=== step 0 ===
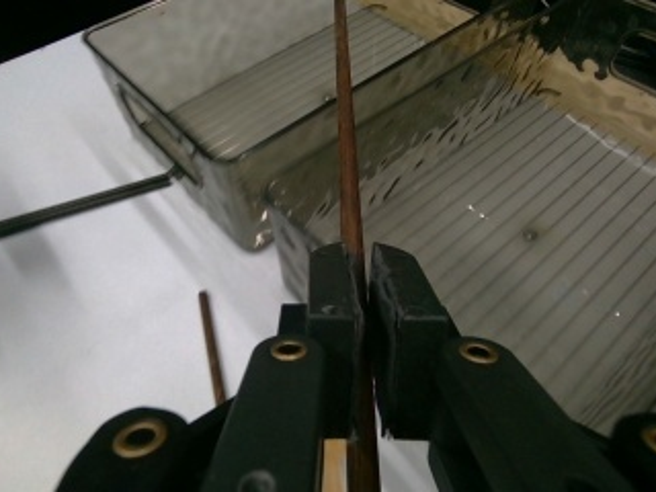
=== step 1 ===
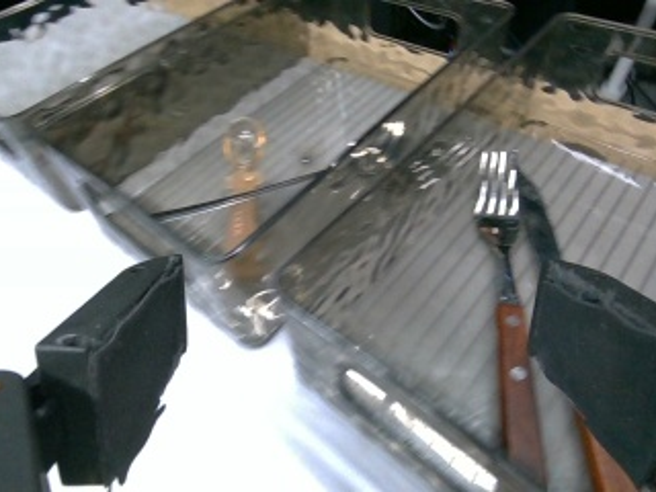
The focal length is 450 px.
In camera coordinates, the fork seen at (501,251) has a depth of 255 mm.
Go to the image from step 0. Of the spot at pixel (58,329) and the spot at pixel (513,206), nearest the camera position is the spot at pixel (58,329).
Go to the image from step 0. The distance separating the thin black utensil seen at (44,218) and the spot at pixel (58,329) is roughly 83 mm.
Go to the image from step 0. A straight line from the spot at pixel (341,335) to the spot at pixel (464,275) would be 190 mm long.
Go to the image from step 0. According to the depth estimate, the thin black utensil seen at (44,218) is 278 mm from the camera.
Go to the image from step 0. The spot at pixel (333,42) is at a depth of 378 mm.
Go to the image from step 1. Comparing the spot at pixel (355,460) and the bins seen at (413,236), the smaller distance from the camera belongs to the spot at pixel (355,460).
